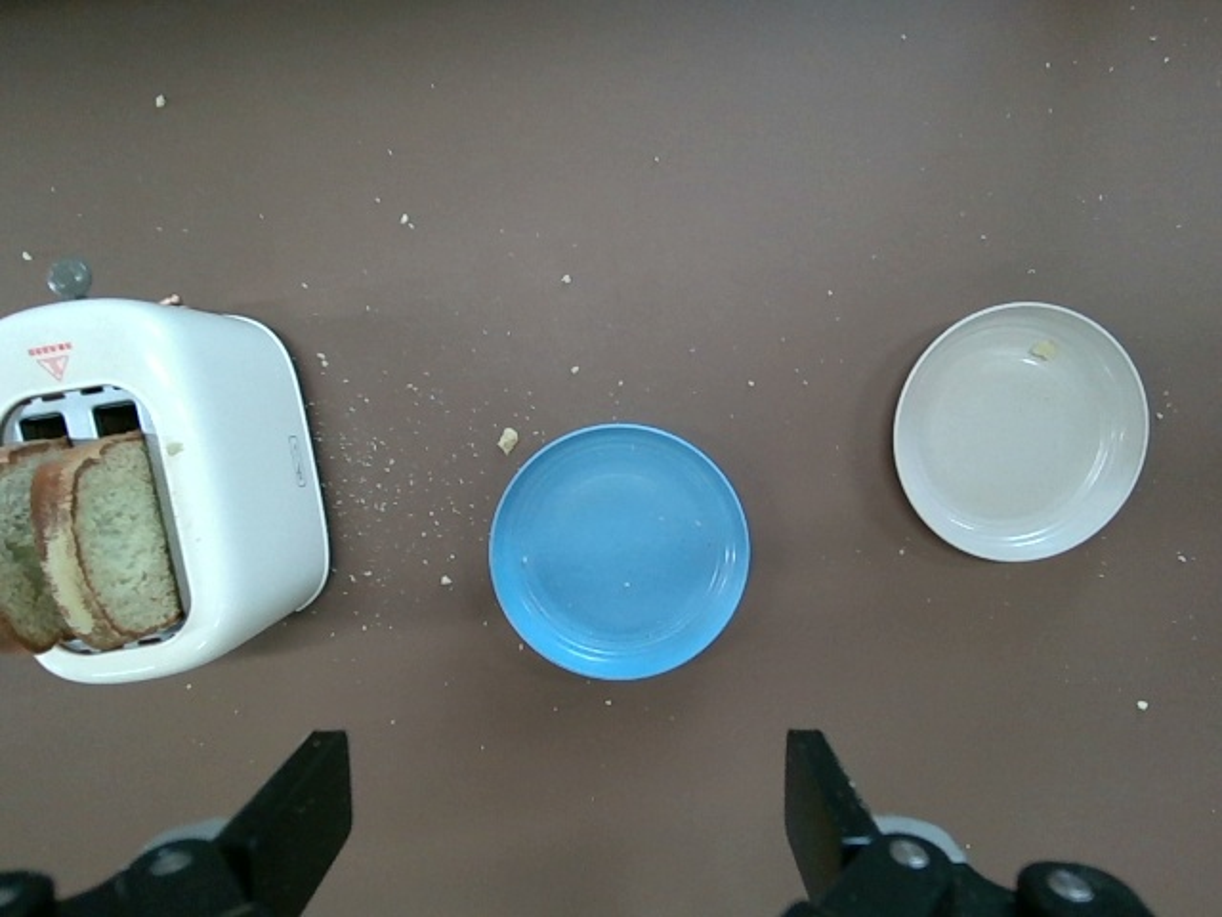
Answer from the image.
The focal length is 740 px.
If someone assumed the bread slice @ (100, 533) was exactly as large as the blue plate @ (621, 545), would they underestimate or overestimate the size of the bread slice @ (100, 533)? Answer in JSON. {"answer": "overestimate"}
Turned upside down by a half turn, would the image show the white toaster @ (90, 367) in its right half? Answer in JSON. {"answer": "yes"}
